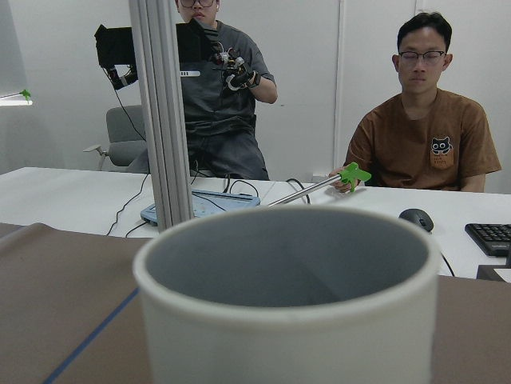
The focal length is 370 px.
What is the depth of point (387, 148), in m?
1.455
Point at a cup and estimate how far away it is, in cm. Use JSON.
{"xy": [290, 294], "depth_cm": 16.0}
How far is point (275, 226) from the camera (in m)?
0.155
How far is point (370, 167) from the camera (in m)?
1.527
